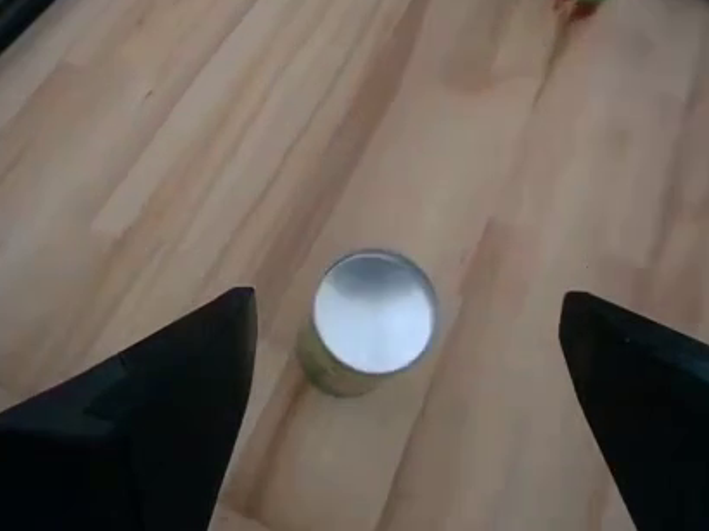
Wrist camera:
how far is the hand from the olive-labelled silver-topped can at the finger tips ~18.0 centimeters
